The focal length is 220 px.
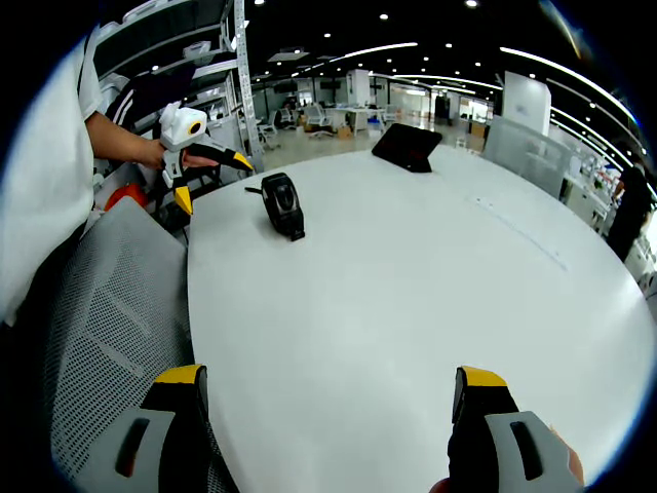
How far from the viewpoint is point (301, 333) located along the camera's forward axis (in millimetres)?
210

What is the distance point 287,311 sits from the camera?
0.230m

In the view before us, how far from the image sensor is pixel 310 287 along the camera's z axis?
0.836 feet

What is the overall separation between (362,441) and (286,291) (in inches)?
7.15

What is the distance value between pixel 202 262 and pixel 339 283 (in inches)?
8.67

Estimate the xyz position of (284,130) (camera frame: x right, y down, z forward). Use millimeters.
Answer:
(-1112, -3125, 4471)

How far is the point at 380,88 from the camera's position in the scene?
4204 millimetres

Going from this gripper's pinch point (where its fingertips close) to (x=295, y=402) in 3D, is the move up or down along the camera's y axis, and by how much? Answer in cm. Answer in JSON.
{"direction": "down", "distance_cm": 6.0}

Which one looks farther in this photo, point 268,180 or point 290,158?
point 290,158

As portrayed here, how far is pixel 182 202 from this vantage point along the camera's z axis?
0.841 ft

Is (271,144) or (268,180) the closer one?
(268,180)

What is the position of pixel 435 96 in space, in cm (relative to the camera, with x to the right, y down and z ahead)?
(274.3, -432.9, 397.9)

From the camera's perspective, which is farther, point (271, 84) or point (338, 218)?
point (271, 84)

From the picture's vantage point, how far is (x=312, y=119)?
4046 mm

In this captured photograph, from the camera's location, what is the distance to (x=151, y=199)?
32.89 inches

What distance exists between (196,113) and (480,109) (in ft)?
20.371

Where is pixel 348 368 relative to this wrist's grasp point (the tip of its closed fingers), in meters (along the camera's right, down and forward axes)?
(0.012, 0.036, 0.055)

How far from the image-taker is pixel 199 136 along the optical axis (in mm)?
284

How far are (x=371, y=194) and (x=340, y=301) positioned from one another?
26.6 centimetres

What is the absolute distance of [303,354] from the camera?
0.192 meters

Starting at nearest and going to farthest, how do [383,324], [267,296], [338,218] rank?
[383,324] → [267,296] → [338,218]

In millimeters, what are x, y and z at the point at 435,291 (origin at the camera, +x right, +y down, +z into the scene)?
(125, 36, 237)

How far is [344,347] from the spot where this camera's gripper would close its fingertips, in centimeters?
7.4

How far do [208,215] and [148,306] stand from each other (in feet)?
0.910

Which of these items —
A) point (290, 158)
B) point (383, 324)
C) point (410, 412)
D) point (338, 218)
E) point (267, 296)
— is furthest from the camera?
point (290, 158)

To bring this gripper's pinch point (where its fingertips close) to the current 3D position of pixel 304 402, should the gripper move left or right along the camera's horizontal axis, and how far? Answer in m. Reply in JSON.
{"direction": "left", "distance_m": 0.027}

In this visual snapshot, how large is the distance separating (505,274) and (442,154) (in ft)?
2.057
